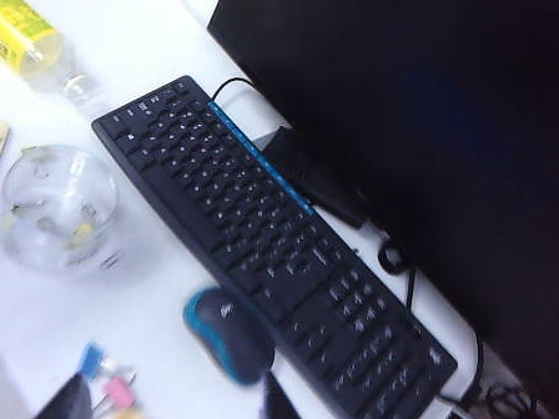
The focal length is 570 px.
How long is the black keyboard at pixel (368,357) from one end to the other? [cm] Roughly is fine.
43 cm
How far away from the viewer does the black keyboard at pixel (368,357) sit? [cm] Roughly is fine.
55 cm
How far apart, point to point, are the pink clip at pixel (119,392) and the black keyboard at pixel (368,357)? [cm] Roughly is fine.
24 cm
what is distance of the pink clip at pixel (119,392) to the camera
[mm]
469 mm
